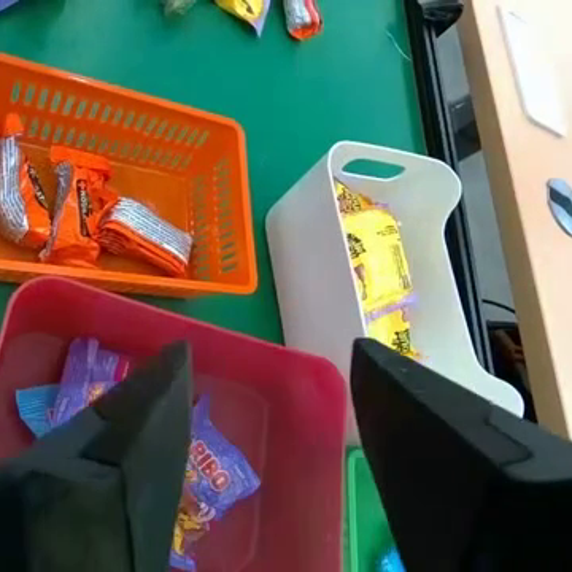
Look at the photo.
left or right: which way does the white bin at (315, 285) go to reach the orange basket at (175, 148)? left
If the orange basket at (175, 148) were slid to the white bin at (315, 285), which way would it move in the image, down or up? down
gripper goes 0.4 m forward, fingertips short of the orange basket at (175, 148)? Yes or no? no
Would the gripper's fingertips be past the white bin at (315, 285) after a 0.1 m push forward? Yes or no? no
